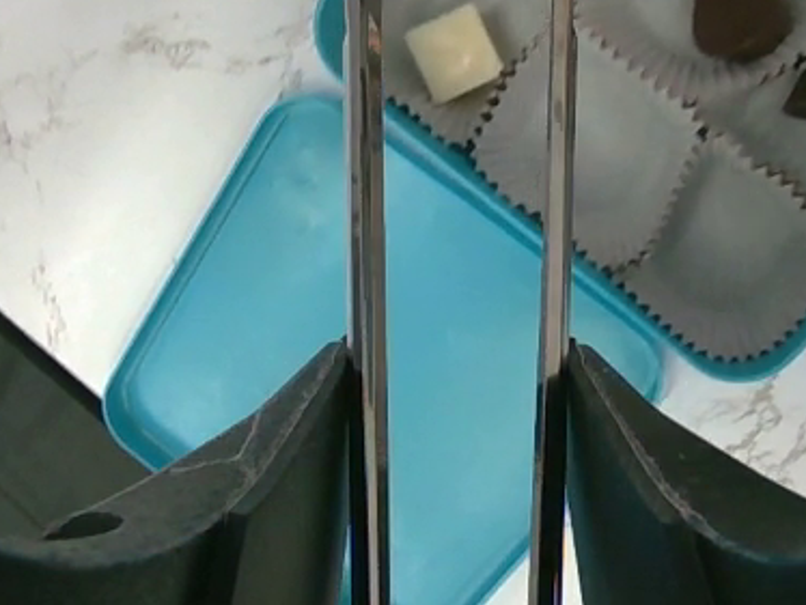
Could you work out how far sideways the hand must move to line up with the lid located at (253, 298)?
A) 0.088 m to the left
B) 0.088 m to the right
A
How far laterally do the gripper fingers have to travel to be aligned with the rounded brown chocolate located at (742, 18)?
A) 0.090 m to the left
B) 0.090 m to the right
B
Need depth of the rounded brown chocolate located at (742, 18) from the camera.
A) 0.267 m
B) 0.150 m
A
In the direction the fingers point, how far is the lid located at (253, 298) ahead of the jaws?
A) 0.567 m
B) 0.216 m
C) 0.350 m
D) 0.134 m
D
